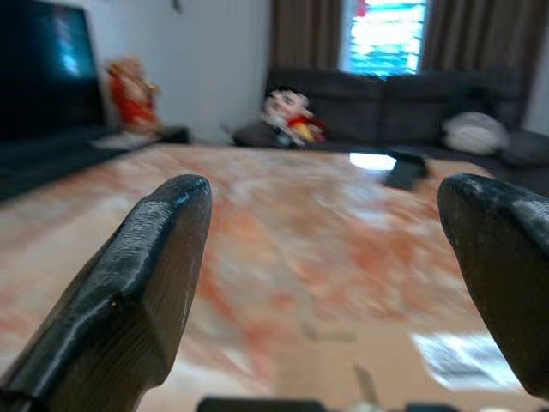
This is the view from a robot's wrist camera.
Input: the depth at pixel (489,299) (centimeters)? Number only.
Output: 7.9
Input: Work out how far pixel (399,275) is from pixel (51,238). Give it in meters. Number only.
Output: 0.469
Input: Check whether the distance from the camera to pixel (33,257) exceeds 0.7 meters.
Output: nope
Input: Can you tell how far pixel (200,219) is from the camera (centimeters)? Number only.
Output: 9.0
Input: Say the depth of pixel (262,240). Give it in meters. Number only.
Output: 0.473
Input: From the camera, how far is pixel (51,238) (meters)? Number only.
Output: 0.493
